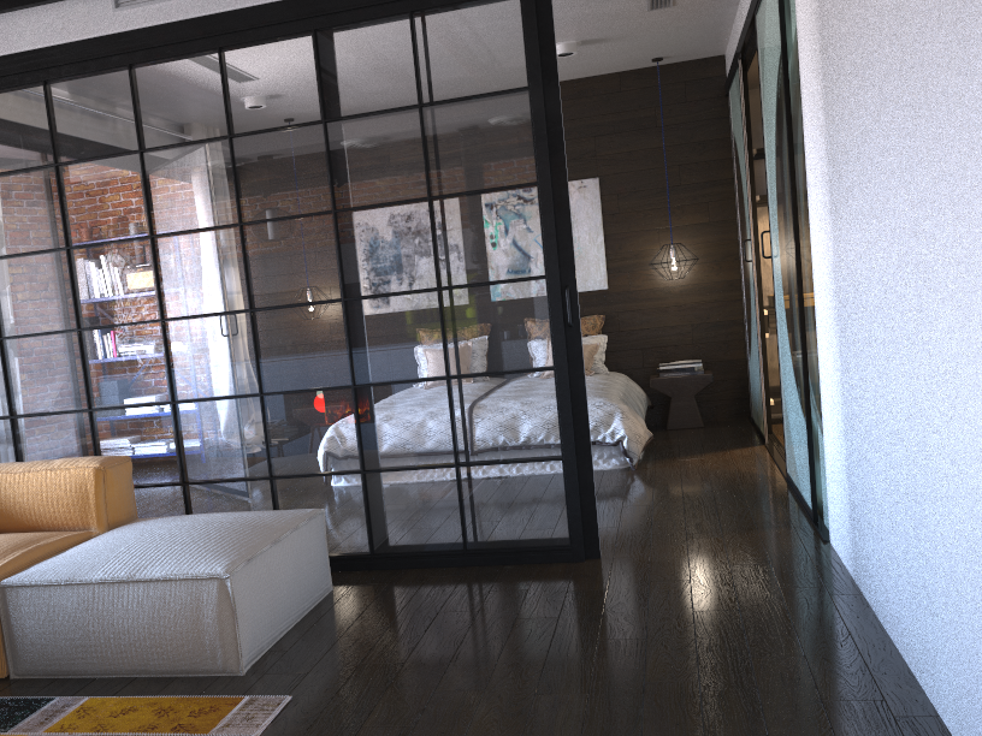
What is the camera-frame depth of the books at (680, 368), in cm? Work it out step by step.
Edge pixels: (657, 369), (703, 366)
Real span across the line of sight ≈ 34.4 cm
Span in the image = √((703 - 657)² + (369 - 366)²) = 46 px
Focal length ≈ 1070 px
Depth = focal length × real span / span in the image = 1070 × 34.4 / 46 = 800.2 cm
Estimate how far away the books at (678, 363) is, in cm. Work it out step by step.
Edge pixels: (658, 365), (702, 363)
Real span across the line of sight ≈ 32.8 cm
Span in the image = √((702 - 658)² + (365 - 363)²) = 44 px
Depth = focal length × real span / span in the image = 1070 × 32.8 / 44 = 797.6 cm
